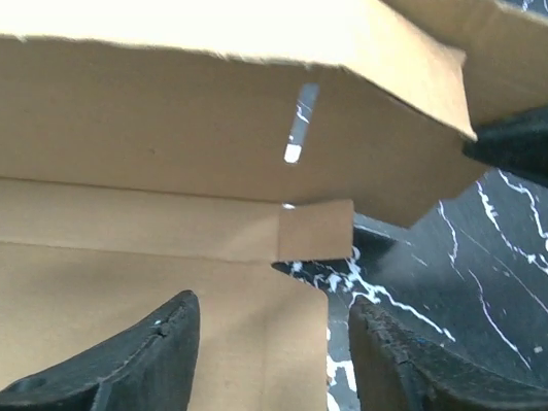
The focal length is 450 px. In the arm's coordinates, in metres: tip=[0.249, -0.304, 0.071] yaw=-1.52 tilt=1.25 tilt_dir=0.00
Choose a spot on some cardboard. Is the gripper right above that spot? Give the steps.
Cardboard: at (79, 179)
Where the gripper would land: (257, 335)
Gap right in the image: about -0.084 m
Gap up in the image: about 0.065 m
Image right, in the arm's axes = (cos(yaw), sin(yaw)) = (cos(-1.52), sin(-1.52)) = (0.051, -0.999)
Image up, in the arm's axes = (-sin(yaw), cos(yaw)) = (0.999, 0.051)
Move = gap right * image right + gap up * image up = -0.084 * (0.051, -0.999) + 0.065 * (0.999, 0.051) = (0.061, 0.087) m
New position = tip + move = (0.249, -0.304) + (0.061, 0.087) = (0.310, -0.217) m
Length of the move = sqrt(0.061^2 + 0.087^2) = 0.106 m
Lined up (within 0.02 m)? 0.106 >= 0.02, so no
